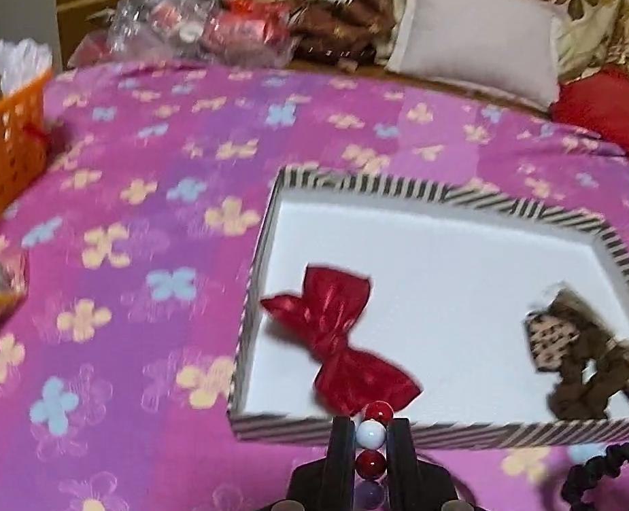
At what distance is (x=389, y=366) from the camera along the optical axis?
0.782 feet

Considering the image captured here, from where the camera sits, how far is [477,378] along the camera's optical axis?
9.83 inches

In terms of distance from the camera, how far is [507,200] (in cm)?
35.9

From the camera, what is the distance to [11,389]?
22.4 centimetres

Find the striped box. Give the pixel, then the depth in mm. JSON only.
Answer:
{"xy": [444, 433], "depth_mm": 194}

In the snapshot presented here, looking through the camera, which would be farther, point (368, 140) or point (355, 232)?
point (368, 140)

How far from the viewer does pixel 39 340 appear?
256 mm

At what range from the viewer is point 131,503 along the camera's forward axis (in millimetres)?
181

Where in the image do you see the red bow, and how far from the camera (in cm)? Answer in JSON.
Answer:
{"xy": [339, 341], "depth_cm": 24.3}

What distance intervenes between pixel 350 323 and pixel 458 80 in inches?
30.59

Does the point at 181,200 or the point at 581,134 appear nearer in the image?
the point at 181,200

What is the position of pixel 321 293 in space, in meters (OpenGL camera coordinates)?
(0.004, -0.024, -0.266)

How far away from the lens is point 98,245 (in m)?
0.32

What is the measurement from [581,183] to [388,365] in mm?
452

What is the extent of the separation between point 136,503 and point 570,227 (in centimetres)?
43.1

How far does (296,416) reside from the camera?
0.19 m

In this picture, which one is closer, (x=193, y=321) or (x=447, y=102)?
(x=193, y=321)

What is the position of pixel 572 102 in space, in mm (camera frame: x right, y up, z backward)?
(558, 377, -778)

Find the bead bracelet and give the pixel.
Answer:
[372, 446]

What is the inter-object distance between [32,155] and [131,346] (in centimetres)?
31.0
